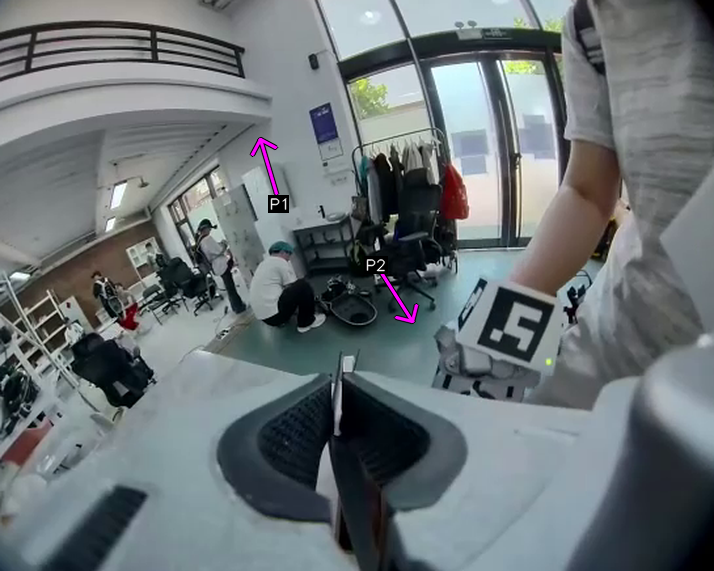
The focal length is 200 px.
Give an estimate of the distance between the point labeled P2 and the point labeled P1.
approx. 3.17 m
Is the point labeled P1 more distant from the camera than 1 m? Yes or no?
yes
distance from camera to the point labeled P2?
approx. 1.69 m
